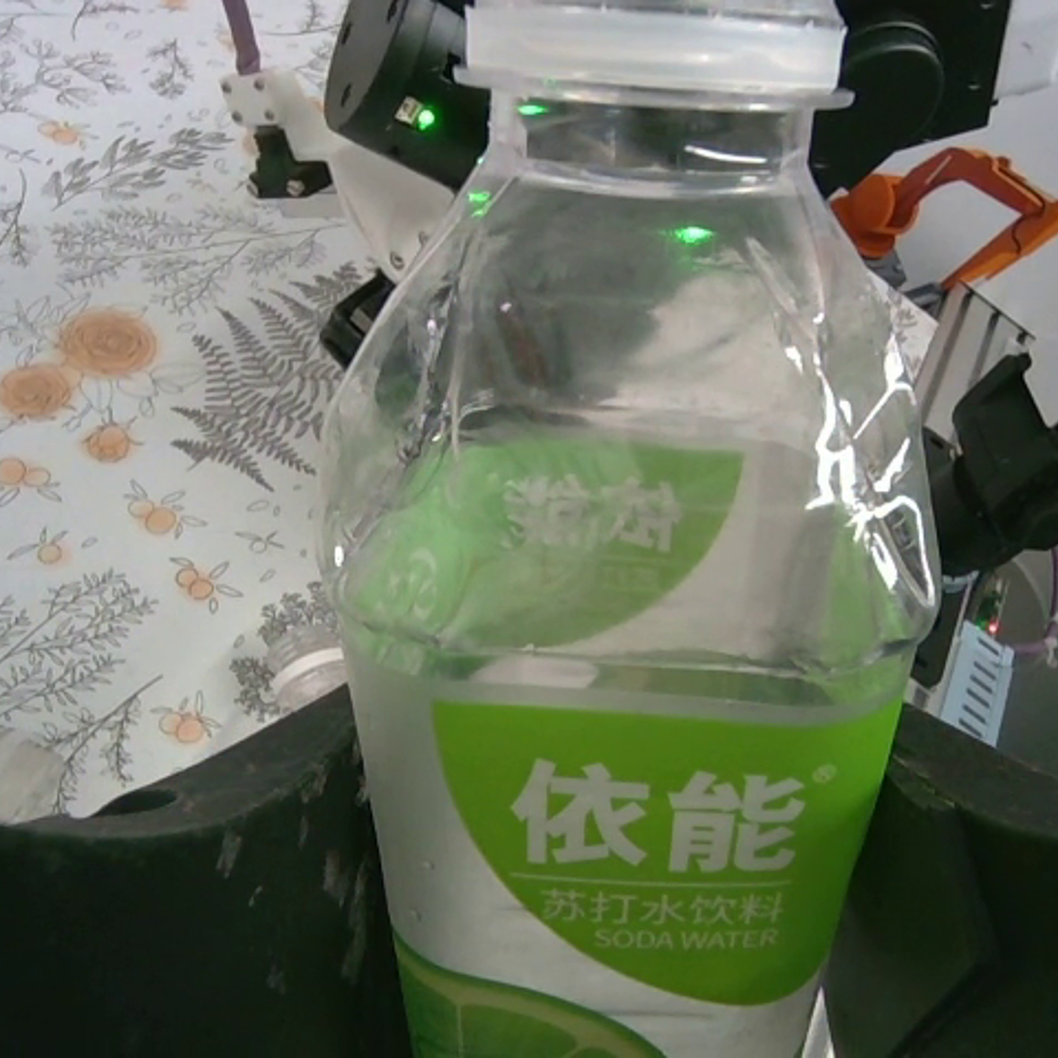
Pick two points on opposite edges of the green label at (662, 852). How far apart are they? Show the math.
Real size ≈ 3.5 cm
Edge pixels: (480, 852), (853, 854)
Size in the image = √((853 − 480)² + (854 − 852)²) = 373 px
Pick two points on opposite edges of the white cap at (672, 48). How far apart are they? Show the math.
Real size ≈ 3.2 cm
Edge pixels: (468, 48), (840, 48)
Size in the image = 840 − 468 = 372 px
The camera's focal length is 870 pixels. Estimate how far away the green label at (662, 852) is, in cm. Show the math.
Distance = focal length × real size ÷ size in the image = 870 × 3.5 ÷ 373 = 8.2 cm
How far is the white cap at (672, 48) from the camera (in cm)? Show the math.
Distance = focal length × real size ÷ size in the image = 870 × 3.2 ÷ 372 = 7.5 cm
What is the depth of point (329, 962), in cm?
8.0
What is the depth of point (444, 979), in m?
0.087
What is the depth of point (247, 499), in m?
0.395
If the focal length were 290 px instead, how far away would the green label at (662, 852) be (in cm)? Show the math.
Distance = focal length × real size ÷ size in the image = 290 × 3.5 ÷ 373 = 2.7 cm
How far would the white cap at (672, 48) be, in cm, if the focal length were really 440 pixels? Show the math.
Distance = focal length × real size ÷ size in the image = 440 × 3.2 ÷ 372 = 3.8 cm
